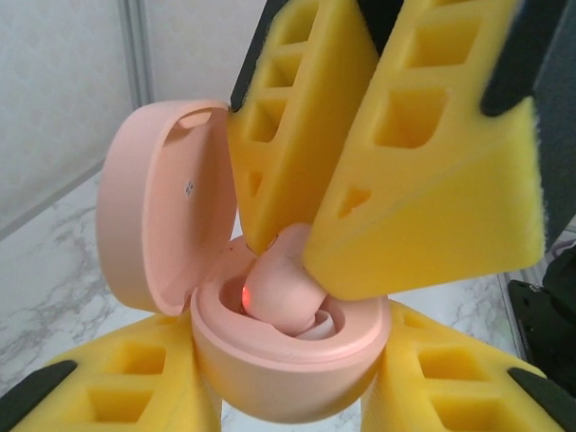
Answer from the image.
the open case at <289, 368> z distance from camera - 2 in
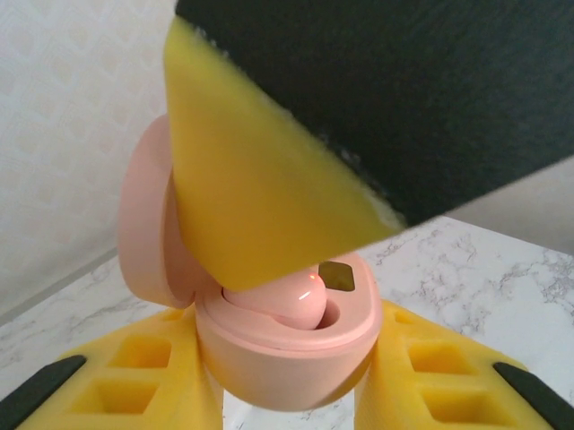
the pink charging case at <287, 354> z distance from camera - 2 in
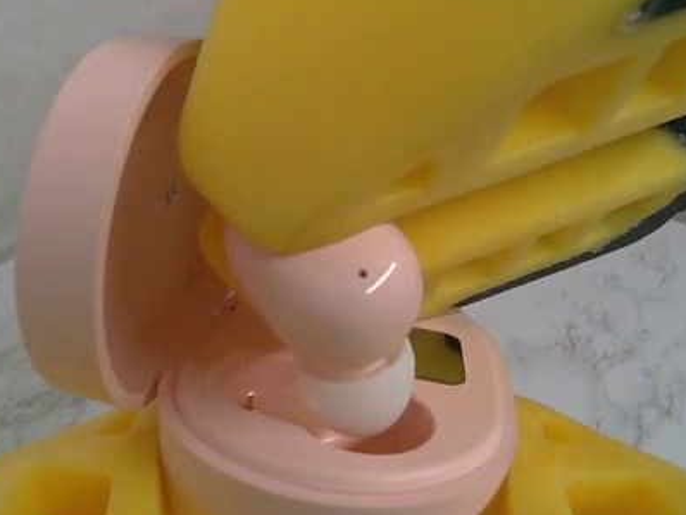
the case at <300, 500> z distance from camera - 2 in
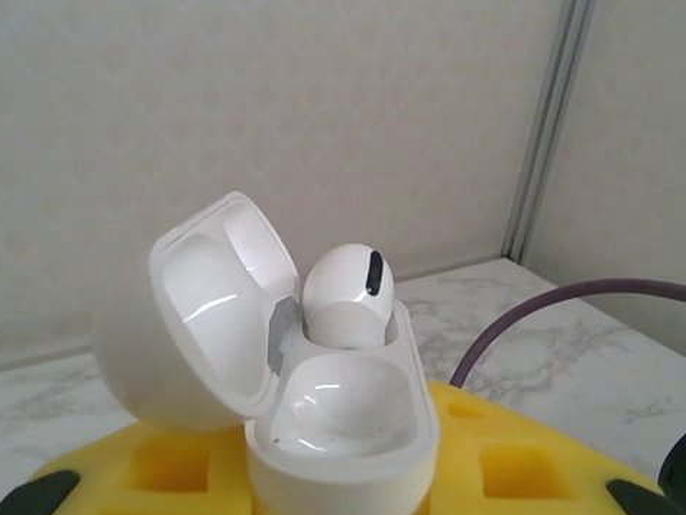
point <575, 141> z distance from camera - 36 in
